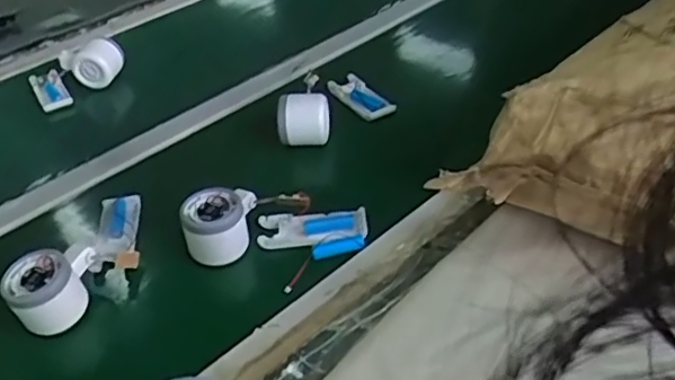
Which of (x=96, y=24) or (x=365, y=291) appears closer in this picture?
(x=365, y=291)

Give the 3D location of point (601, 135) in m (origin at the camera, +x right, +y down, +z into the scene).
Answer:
(0.205, -0.042, 0.530)

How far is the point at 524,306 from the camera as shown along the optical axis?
53.1 cm

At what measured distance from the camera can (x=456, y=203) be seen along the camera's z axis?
2.146 feet

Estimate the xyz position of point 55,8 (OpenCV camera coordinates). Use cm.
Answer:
(-53.0, -34.2, 124.5)

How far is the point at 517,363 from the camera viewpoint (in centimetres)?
50.2

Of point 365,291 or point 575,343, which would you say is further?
point 365,291

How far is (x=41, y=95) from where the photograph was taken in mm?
903

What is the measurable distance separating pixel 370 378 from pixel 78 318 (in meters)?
0.264

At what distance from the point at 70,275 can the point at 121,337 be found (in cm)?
8.6

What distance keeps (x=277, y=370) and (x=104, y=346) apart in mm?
197

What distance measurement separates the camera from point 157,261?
2.841 feet

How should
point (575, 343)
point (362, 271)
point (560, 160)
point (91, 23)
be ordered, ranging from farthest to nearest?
point (91, 23) > point (362, 271) > point (560, 160) > point (575, 343)

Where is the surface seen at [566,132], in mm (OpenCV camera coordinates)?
(184, -46, 546)

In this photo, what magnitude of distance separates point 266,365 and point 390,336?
0.332 feet

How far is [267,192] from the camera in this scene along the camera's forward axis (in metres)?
0.821

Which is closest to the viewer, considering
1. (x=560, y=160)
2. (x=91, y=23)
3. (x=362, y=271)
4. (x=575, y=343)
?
(x=575, y=343)

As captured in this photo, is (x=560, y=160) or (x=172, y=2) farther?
(x=172, y=2)

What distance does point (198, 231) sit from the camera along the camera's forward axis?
1.990ft

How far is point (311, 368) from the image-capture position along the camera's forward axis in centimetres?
52.8

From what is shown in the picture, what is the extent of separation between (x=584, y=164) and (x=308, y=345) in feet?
0.862

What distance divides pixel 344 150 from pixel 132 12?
0.556 meters

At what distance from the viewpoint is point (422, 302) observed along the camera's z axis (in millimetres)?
564
